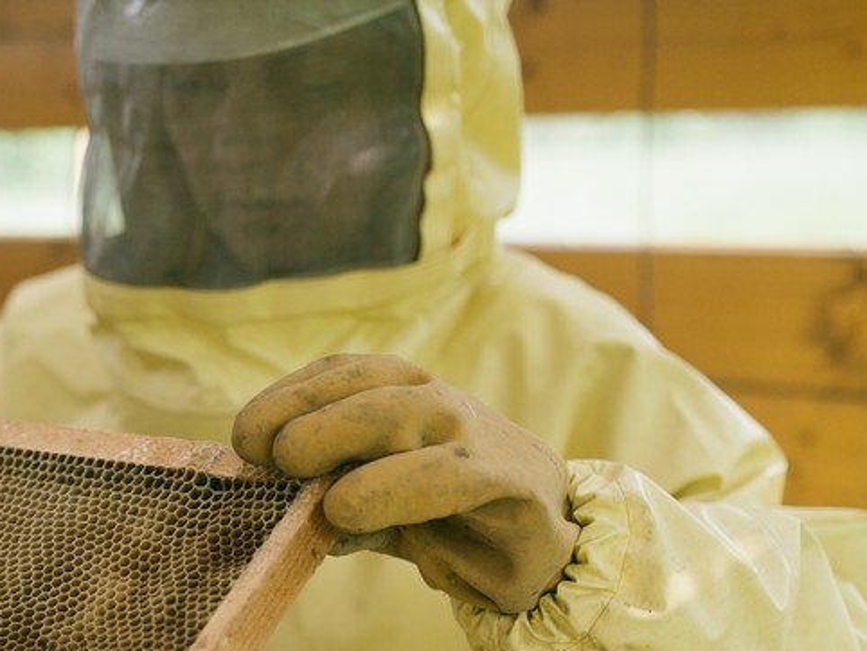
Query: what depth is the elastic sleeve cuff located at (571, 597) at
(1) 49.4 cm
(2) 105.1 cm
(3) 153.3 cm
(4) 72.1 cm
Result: (2) 105.1 cm
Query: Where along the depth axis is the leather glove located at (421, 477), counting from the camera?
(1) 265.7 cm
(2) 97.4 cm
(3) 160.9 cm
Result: (2) 97.4 cm
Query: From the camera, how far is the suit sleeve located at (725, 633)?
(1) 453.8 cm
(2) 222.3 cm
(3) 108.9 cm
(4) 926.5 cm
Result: (3) 108.9 cm
